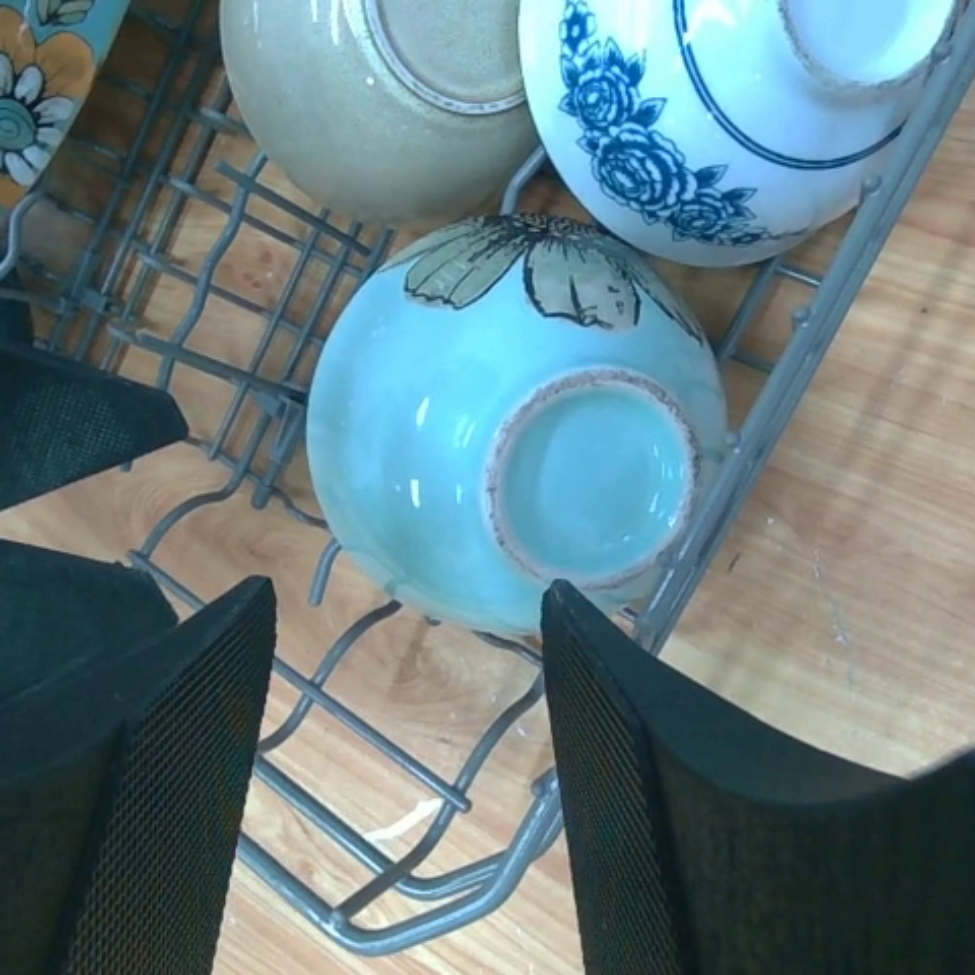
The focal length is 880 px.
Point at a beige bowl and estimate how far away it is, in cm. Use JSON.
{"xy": [374, 82], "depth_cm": 22.5}
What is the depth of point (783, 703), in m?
0.263
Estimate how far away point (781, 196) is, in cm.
21.2
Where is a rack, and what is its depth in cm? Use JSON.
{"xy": [92, 293], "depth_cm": 37.1}
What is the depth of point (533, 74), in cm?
22.1
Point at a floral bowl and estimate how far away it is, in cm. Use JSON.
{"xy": [516, 411], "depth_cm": 18.7}
